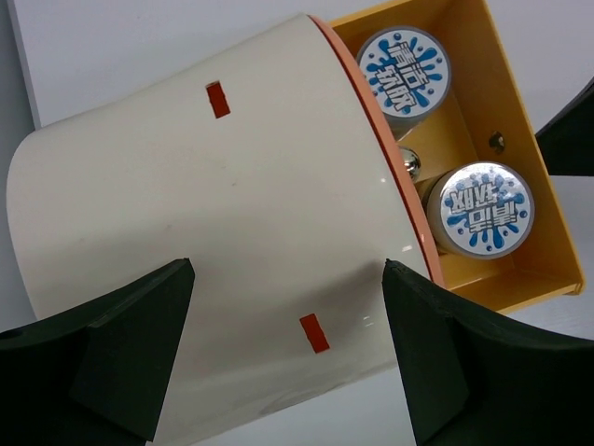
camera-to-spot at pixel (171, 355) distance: 5.0in
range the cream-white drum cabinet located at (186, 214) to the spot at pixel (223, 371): 2.8in
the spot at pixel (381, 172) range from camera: 6.0in
